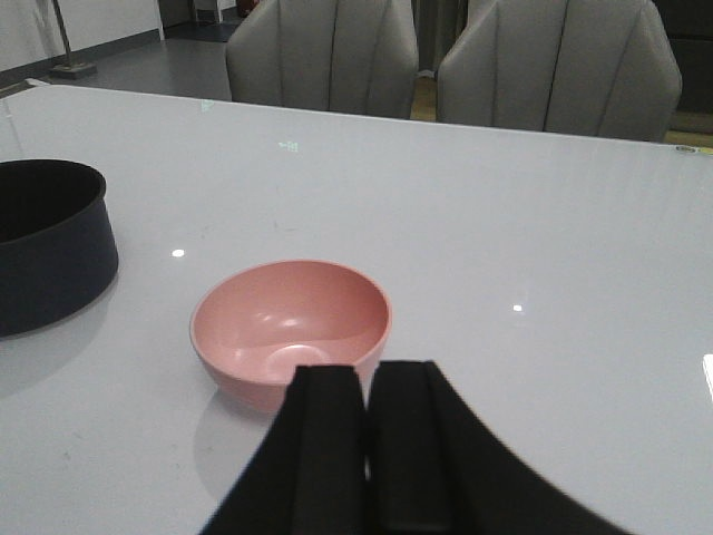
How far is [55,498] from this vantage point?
31.8 centimetres

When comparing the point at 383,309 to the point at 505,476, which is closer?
the point at 505,476

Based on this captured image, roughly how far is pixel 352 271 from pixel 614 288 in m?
0.252

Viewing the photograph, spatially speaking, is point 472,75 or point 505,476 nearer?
point 505,476

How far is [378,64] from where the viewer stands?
128.4 cm

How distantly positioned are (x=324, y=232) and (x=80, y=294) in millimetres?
240

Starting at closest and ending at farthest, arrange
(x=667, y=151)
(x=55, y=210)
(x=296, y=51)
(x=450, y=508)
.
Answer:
(x=450, y=508), (x=55, y=210), (x=667, y=151), (x=296, y=51)

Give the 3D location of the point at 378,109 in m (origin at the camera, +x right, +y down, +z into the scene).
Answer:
(0.058, -0.346, 1.317)

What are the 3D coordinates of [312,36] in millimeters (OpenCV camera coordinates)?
(-102, -534, 1352)

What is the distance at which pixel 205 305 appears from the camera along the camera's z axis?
1.247 ft

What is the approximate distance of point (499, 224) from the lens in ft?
1.966

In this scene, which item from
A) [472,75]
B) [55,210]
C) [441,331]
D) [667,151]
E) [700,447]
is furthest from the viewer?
[472,75]

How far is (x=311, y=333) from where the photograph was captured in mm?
422

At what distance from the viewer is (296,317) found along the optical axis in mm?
425

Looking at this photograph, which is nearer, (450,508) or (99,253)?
(450,508)

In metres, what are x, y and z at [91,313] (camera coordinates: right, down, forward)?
(-0.219, 0.050, 0.463)

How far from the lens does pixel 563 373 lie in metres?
0.406

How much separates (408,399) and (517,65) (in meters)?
1.233

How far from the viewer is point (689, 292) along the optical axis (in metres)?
0.494

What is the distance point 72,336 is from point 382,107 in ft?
3.268

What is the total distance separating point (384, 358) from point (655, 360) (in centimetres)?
20.5

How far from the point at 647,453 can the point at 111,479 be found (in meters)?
0.329

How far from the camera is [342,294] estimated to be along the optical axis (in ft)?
1.366
